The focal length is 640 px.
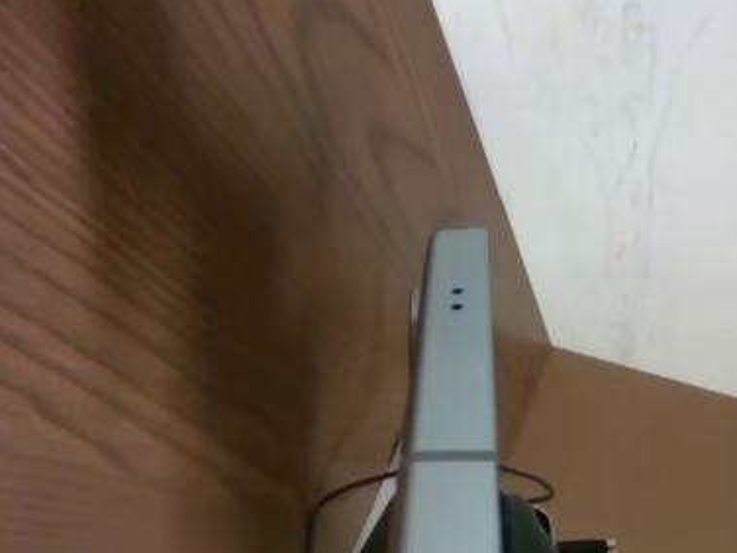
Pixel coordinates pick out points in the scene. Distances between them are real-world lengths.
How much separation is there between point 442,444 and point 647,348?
2.935ft

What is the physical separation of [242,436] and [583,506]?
0.692 m

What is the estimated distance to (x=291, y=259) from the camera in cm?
39.3

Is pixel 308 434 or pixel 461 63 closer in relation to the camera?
pixel 308 434

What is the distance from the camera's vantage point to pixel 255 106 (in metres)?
0.337

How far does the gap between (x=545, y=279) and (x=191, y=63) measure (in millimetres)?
609

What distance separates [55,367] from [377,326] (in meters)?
0.261

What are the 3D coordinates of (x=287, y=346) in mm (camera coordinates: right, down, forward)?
(-49, 44, 413)

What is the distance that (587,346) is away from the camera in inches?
38.56

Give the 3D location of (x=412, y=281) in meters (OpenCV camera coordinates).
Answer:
(0.039, 0.004, 0.540)

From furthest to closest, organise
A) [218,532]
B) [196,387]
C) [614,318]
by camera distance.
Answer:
[614,318], [218,532], [196,387]

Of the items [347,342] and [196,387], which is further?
[347,342]

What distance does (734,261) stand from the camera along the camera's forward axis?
0.574 meters

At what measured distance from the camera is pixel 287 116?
1.174 ft

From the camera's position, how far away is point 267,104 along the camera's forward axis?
1.131ft

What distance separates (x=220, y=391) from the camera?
0.370 meters

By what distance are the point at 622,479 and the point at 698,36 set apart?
72.2 centimetres

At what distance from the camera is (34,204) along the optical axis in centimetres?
25.7

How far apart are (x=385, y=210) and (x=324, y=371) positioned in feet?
0.405

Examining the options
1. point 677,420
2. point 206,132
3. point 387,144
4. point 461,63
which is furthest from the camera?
point 677,420

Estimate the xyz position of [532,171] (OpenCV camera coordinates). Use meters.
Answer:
(0.157, -0.100, 0.597)

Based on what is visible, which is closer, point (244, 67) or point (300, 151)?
point (244, 67)

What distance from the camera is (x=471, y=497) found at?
2.76 inches
